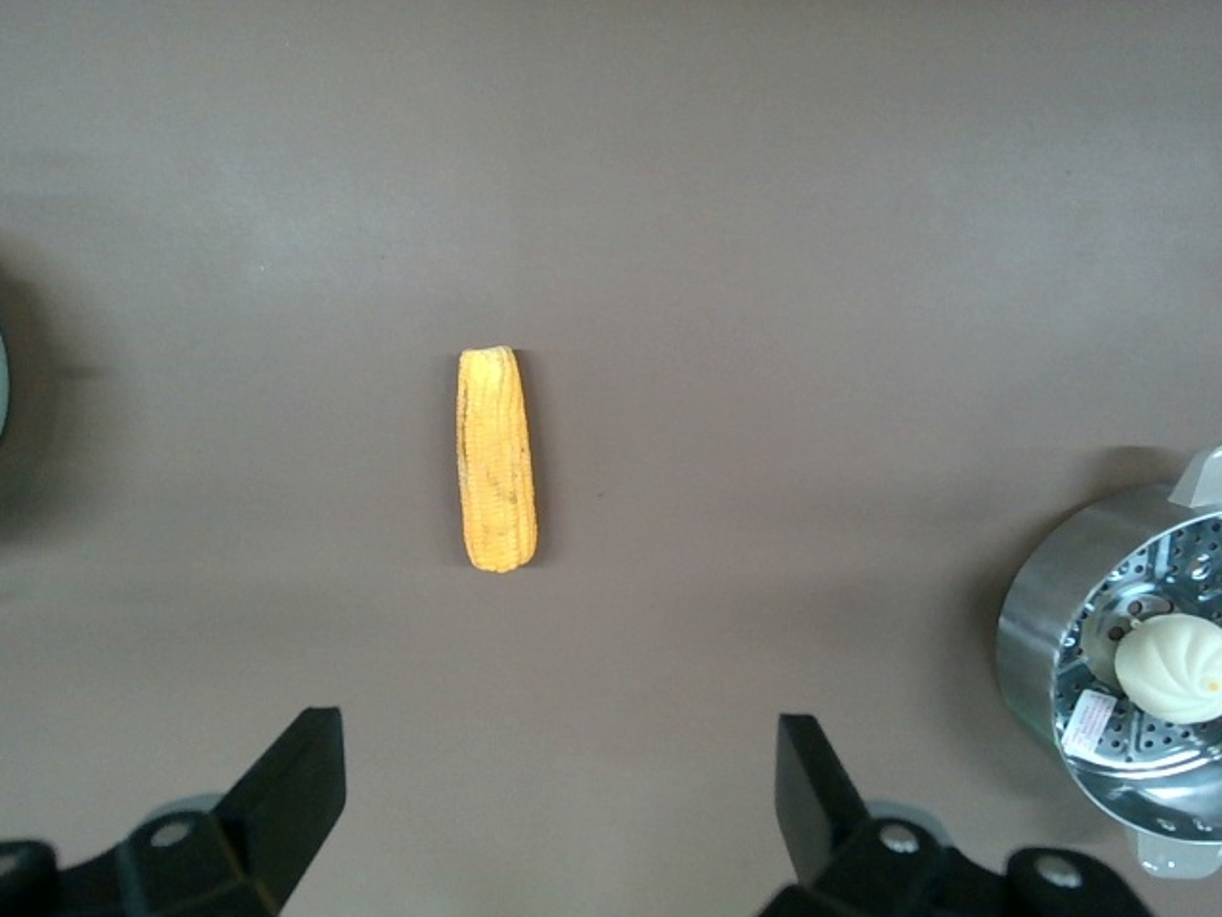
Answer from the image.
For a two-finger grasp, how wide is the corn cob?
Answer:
approx. 5.0 cm
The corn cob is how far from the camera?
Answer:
approx. 49.6 cm
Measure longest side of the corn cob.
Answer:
approx. 15.3 cm
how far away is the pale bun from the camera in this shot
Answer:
approx. 52.1 cm
